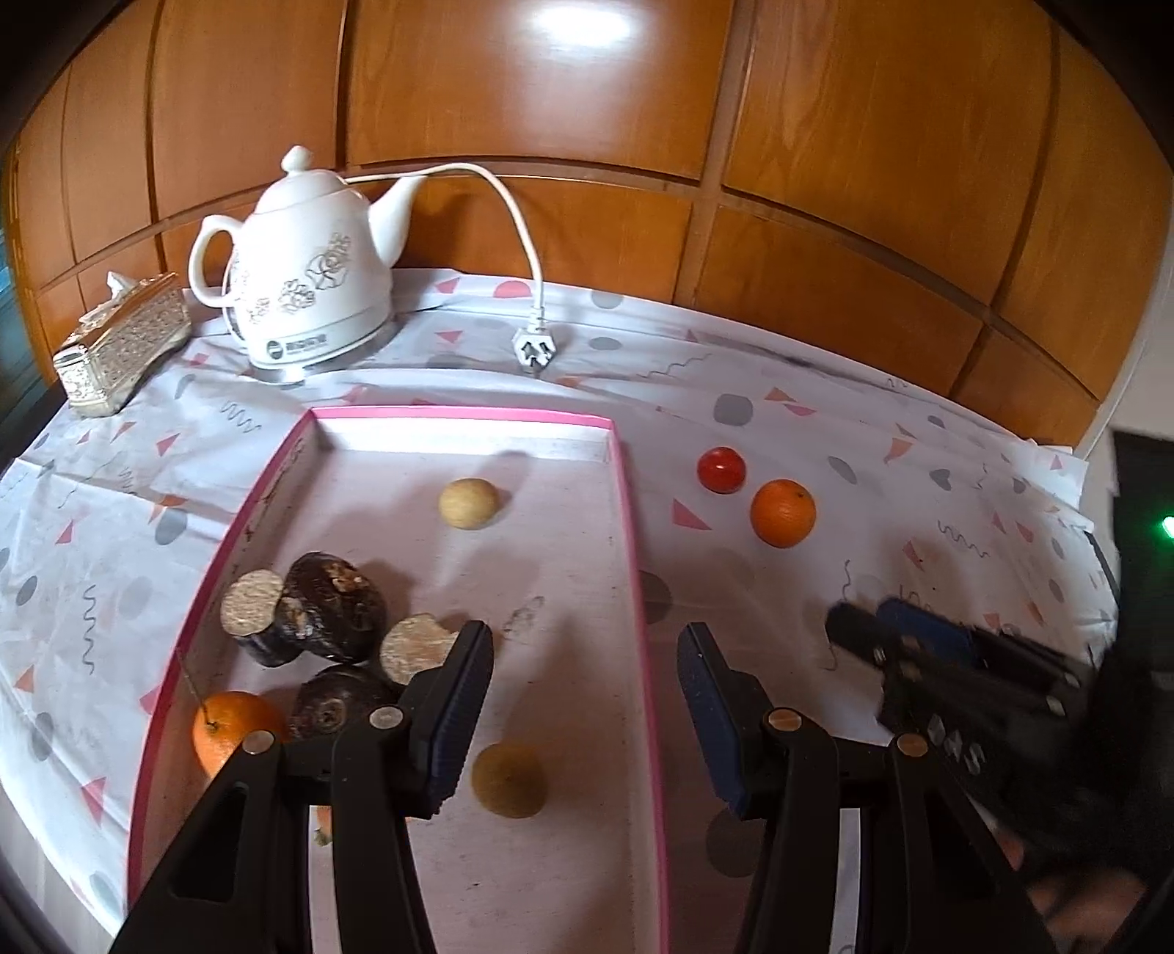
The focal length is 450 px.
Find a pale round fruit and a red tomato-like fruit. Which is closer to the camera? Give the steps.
Pale round fruit: at (470, 501), depth ≈ 21.0 cm
Red tomato-like fruit: at (719, 468), depth ≈ 26.6 cm
Compare the depths: 21.0 < 26.6
Answer: pale round fruit
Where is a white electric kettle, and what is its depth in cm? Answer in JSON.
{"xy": [315, 256], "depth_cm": 25.8}
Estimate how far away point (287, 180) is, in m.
0.230
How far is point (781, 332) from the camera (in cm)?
43.4
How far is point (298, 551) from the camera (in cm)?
19.9
